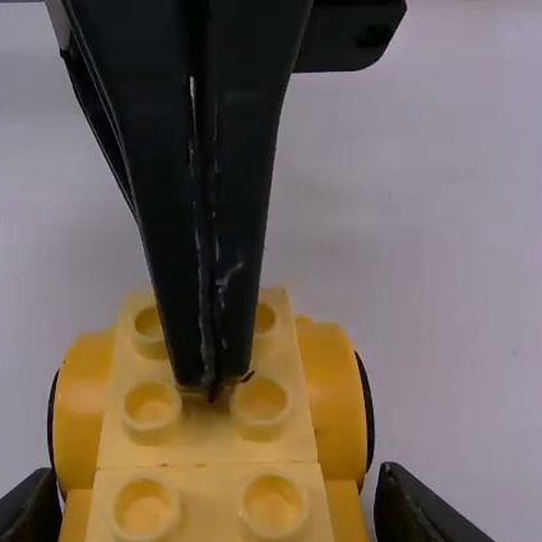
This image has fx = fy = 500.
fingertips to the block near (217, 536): 1.4 inches
